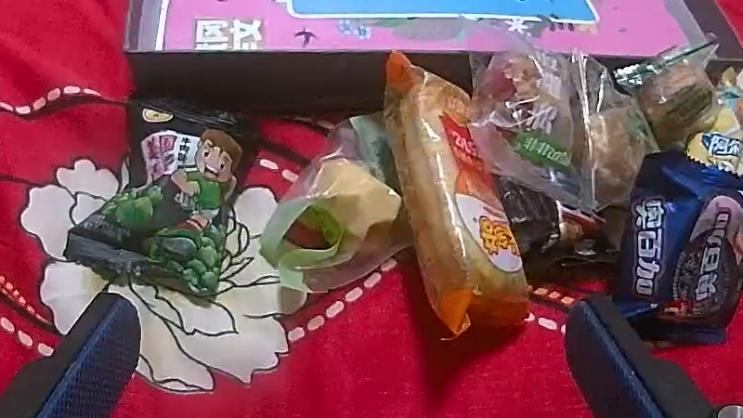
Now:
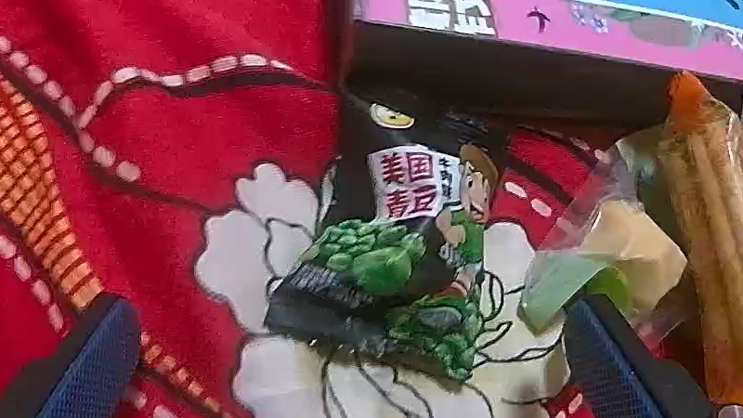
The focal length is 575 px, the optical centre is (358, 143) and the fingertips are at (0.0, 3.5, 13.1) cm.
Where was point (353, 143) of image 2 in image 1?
[134, 138]
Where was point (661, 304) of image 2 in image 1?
[371, 233]
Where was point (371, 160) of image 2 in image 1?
[142, 145]
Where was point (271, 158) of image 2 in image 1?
[86, 155]
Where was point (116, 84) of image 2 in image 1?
out of view
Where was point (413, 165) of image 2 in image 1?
[163, 144]
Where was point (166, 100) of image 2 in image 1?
[14, 120]
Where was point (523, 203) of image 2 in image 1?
[274, 174]
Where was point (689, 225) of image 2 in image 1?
[400, 170]
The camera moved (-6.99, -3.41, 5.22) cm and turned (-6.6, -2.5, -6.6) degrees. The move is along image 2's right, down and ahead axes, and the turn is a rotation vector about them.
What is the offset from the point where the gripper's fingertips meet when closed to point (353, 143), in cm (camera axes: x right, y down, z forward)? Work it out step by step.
In image 1: (134, 138)
Lens distortion: too large to triangulate
Estimated depth ≈ 14.7 cm
Right of the camera = (x − centre x) × depth ÷ focal length = (353 − 358) × 14.7 ÷ 575 = -0.1 cm
Down from the camera = (y − centre y) × depth ÷ focal length = (143 − 143) × 14.7 ÷ 575 = 0.0 cm
From the fingertips = (right, down, depth) − fingertips = (-0.1, 0.0, 14.7) − (0.0, 3.5, 13.1) = (-0.1, -3.5, 1.6) cm
Between the fingers? no
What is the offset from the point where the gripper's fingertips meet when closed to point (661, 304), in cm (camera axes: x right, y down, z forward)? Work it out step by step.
In image 1: (371, 233)
Lens distortion: too large to triangulate
Estimated depth ≈ 13.8 cm
Right of the camera ≈ 8.4 cm
Down from the camera ≈ 4.4 cm
From the fingertips = (right, down, depth) − fingertips = (8.4, 4.4, 13.8) − (0.0, 3.5, 13.1) = (8.4, 0.9, 0.7) cm
Between the fingers? no
